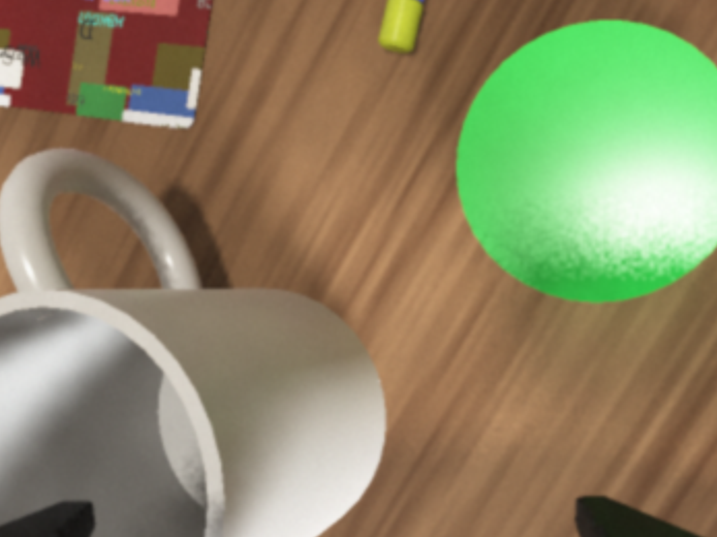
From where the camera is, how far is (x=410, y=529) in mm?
217

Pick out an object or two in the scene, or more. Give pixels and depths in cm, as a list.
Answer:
- card [91,25]: 25.1 cm
- cylinder [602,162]: 17.3 cm
- mug [118,418]: 21.9 cm

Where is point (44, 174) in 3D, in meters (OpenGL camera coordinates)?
(-0.065, 0.019, -0.172)

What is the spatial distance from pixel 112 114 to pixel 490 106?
12.3 centimetres

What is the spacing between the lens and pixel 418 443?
0.217 m

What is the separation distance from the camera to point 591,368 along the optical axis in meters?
0.203

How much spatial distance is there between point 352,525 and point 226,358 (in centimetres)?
9.1

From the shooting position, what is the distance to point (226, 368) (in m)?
0.149

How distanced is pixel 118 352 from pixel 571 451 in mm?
116

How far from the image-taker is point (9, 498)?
17.8 centimetres

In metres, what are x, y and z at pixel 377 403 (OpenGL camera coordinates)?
(0.005, -0.035, -0.214)

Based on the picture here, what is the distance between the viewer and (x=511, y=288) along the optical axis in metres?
0.210

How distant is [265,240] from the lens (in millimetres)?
232

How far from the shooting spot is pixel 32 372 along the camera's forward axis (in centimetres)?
18.1
